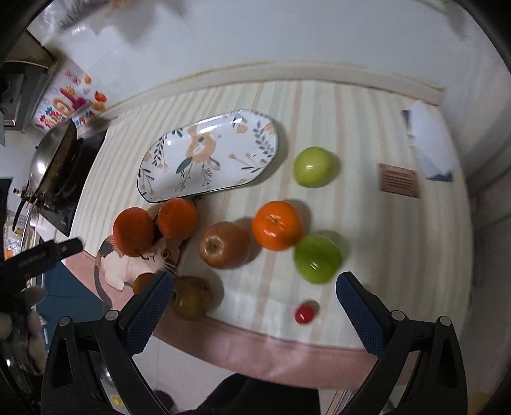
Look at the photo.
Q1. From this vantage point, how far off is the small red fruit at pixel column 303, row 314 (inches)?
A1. 8.3

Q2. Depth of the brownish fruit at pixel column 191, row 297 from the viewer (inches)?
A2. 8.7

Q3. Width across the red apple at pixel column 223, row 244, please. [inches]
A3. 2.3

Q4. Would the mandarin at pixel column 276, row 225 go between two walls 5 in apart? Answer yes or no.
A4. yes

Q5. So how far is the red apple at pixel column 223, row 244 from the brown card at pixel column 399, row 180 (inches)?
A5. 10.7

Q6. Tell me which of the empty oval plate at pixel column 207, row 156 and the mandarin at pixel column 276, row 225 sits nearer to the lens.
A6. mandarin

